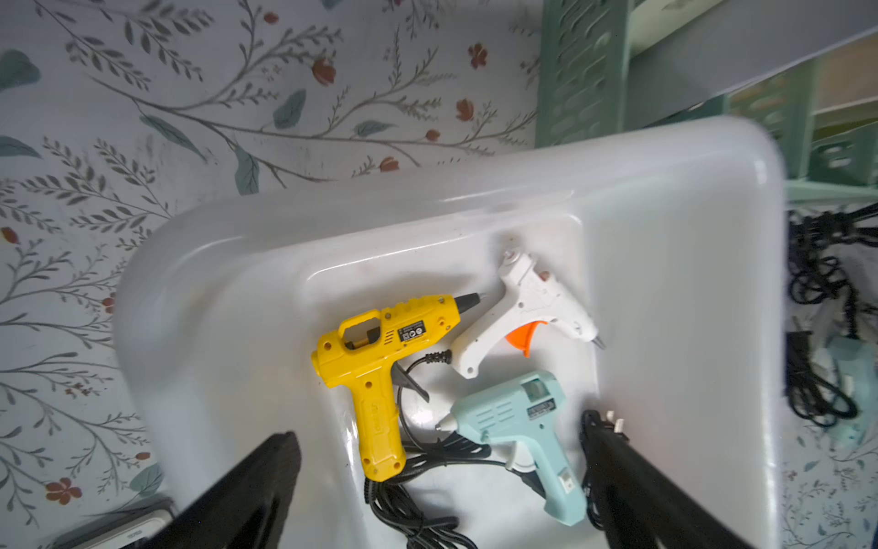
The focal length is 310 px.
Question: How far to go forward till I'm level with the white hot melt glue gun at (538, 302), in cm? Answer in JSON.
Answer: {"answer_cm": 15.1}

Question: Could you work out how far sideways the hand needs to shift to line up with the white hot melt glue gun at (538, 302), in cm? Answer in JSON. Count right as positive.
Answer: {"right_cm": 8.1}

